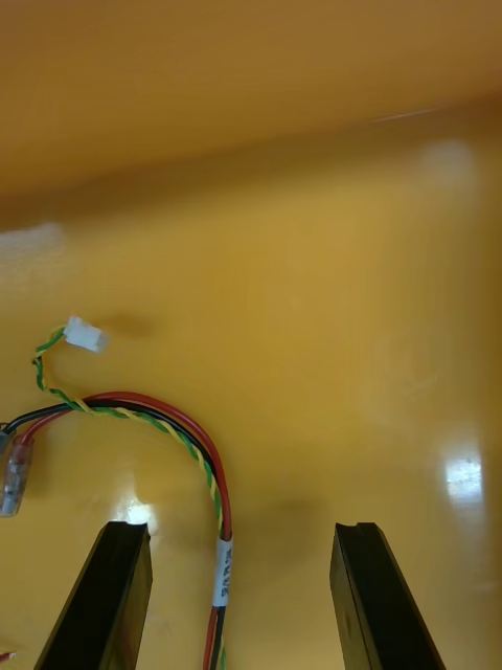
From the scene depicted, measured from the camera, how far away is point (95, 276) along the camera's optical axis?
0.096m

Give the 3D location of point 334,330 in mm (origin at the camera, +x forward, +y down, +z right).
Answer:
(100, -1, 22)

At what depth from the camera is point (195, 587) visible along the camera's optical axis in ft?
0.401

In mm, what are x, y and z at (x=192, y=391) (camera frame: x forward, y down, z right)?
(104, 14, -12)

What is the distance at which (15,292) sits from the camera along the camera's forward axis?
9.6 centimetres

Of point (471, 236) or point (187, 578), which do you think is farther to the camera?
point (187, 578)

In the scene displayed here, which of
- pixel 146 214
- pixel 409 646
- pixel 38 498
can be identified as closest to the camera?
pixel 409 646

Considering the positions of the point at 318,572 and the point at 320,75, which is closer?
the point at 320,75

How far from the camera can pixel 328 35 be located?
8.3 centimetres

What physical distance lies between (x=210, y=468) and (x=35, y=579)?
2.61 inches

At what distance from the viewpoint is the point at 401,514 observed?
0.116 metres

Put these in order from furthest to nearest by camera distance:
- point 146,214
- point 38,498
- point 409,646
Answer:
point 38,498 → point 146,214 → point 409,646

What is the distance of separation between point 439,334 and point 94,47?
0.099 metres

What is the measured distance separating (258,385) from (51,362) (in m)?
0.051

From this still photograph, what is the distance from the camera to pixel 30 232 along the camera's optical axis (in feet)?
0.304

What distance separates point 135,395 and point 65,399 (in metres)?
0.017

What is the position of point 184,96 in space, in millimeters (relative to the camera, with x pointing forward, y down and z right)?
(86, -50, -12)

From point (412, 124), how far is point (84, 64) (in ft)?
0.229

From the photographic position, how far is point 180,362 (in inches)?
4.01

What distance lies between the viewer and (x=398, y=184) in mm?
91

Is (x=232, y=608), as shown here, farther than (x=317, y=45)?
Yes

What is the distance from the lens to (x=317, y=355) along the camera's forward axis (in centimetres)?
10.2

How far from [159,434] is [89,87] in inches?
3.20
